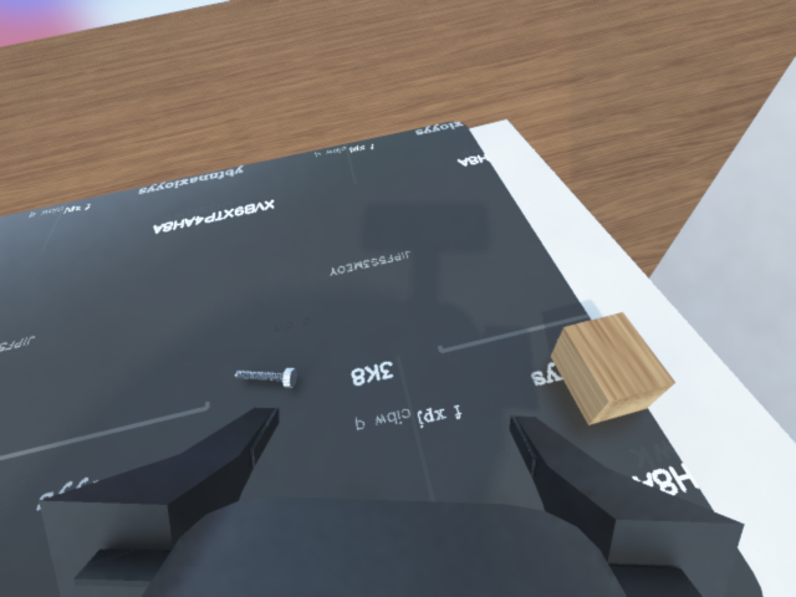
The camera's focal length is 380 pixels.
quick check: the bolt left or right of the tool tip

Going by the photo, left.

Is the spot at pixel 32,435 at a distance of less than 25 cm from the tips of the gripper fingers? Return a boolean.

True

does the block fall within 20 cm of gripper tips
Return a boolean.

True

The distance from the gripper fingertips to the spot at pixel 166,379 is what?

15.2 cm away.

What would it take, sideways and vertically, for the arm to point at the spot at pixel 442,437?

Translate 2.0 cm to the right and 4.0 cm down.

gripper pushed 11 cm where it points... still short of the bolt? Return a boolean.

False

